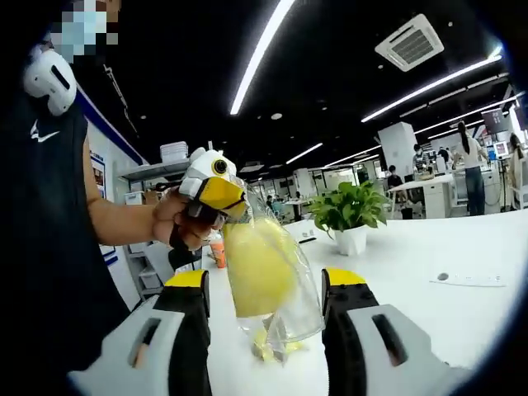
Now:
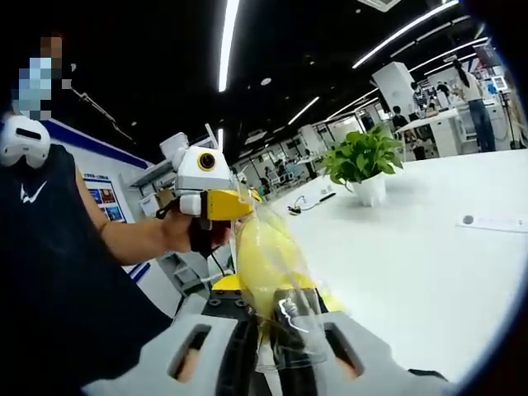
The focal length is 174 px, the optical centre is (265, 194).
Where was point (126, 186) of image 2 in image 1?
[118, 174]
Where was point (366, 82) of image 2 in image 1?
[370, 138]
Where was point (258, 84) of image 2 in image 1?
[268, 117]
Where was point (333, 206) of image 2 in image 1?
[311, 250]
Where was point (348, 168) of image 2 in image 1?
[334, 216]
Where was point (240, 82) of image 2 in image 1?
[252, 110]
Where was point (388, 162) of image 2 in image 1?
[373, 217]
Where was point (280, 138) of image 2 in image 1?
[275, 175]
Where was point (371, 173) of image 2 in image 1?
[355, 224]
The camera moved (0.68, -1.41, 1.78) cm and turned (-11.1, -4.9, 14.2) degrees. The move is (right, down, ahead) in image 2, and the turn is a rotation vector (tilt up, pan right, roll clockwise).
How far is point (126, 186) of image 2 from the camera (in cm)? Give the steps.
Same point in image 1: (118, 174)
Lens distortion: too large to triangulate
Depth by eye ≈ 189.0 cm
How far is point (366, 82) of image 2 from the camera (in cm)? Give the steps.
Same point in image 1: (370, 138)
Lens distortion: too large to triangulate
Depth by eye ≈ 412.0 cm
